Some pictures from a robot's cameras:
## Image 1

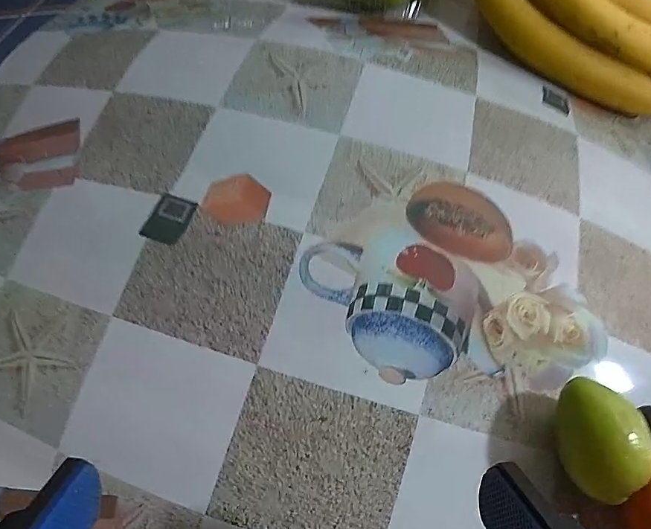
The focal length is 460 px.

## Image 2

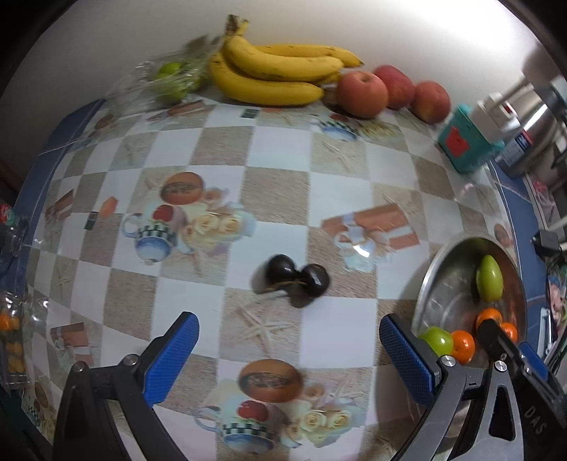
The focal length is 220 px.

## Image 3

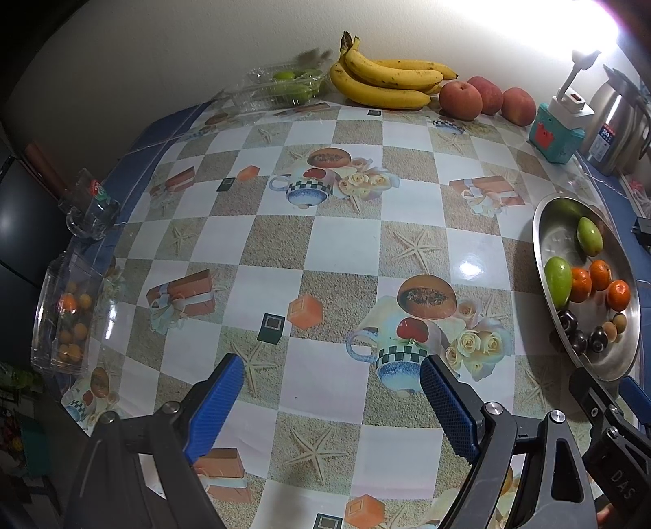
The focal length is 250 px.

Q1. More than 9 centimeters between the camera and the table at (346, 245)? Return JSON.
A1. {"result": true}

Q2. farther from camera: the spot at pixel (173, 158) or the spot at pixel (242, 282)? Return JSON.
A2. {"result": "spot at pixel (173, 158)"}

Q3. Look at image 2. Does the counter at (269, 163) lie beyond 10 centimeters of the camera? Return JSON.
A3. {"result": true}

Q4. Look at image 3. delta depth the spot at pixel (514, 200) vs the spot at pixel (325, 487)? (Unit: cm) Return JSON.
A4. {"result_cm": 8.0}

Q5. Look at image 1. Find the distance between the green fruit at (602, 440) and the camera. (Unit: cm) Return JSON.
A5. {"result_cm": 13.6}

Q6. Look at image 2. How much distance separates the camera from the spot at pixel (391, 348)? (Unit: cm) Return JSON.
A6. {"result_cm": 9.2}

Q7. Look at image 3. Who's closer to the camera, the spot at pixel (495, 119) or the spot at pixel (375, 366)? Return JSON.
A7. {"result": "spot at pixel (375, 366)"}

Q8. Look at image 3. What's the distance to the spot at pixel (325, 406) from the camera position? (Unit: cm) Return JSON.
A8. {"result_cm": 17.6}

